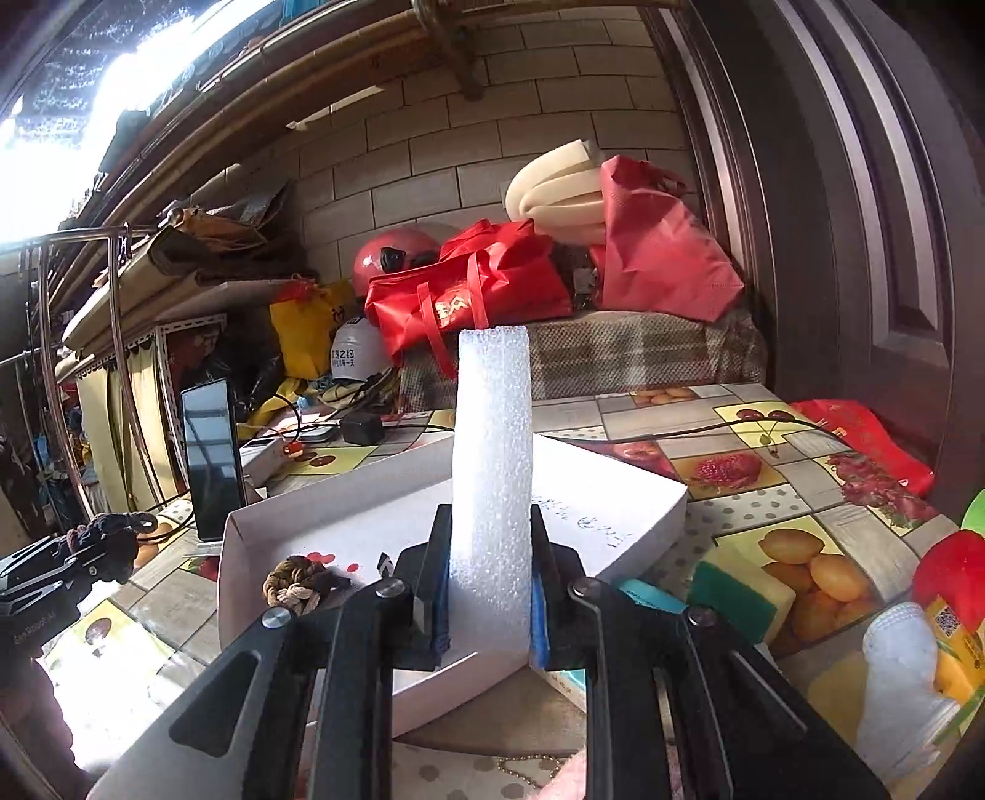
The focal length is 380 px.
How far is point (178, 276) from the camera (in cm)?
61.1
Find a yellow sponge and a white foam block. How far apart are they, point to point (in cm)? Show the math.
Yellow sponge: at (750, 598), depth ≈ 13.8 cm
White foam block: at (494, 429), depth ≈ 10.7 cm
Gap in the image plane ≈ 15.3 cm
Depth gap = 13.8 − 10.7 = 3.1 cm
Total distance = √(gap in the image plane² + depth gap²) = √(15.3² + 3.1²) = 15.6 cm
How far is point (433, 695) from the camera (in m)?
0.133
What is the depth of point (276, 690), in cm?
4.4
